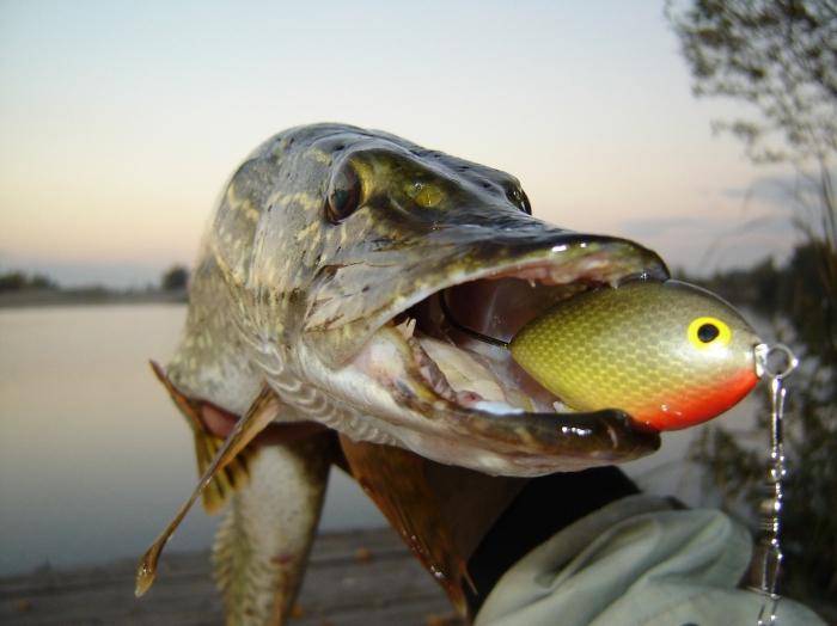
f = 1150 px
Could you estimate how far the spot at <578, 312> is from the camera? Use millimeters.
306 millimeters
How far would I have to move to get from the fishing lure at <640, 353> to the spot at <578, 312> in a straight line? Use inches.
0.8 inches
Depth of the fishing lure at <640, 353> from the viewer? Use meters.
0.298 meters
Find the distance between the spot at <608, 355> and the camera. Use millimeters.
300 millimeters
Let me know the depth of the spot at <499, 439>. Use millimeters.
283 millimeters
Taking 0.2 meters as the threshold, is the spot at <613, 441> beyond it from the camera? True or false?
True
